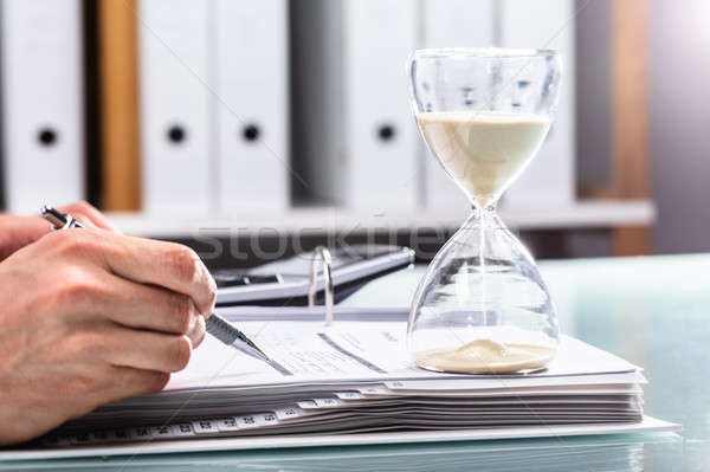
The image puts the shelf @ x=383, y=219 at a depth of 162.9cm.
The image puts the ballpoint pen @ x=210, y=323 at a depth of 71.5cm.
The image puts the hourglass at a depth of 74.8cm.
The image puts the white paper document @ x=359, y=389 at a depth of 67.7cm.
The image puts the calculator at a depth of 99.7cm.
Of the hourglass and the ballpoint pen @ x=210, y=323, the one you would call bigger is the hourglass.
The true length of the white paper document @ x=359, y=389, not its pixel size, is 27.1cm.
